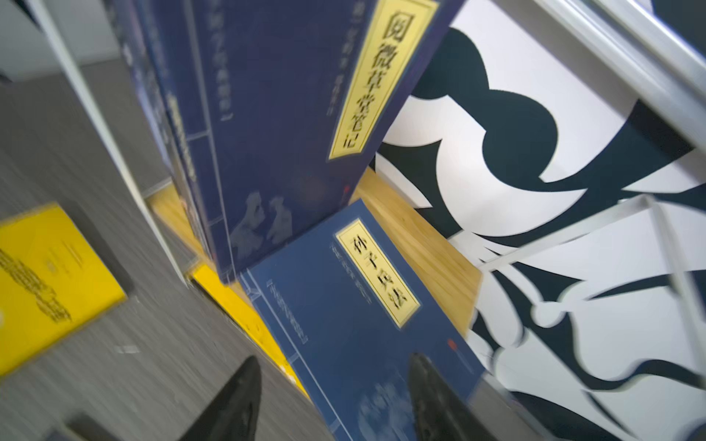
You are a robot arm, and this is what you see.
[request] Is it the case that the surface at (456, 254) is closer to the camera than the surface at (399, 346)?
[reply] No
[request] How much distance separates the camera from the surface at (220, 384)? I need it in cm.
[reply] 32.5 cm
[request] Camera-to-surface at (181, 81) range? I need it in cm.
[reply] 8.4 cm
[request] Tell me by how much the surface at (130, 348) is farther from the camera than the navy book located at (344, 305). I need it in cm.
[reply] 10.2 cm
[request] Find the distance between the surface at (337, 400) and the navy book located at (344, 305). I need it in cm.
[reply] 6.1 cm
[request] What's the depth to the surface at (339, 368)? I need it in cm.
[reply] 18.5 cm
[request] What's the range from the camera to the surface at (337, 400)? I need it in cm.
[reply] 17.6 cm
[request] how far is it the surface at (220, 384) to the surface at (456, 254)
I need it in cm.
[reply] 33.8 cm
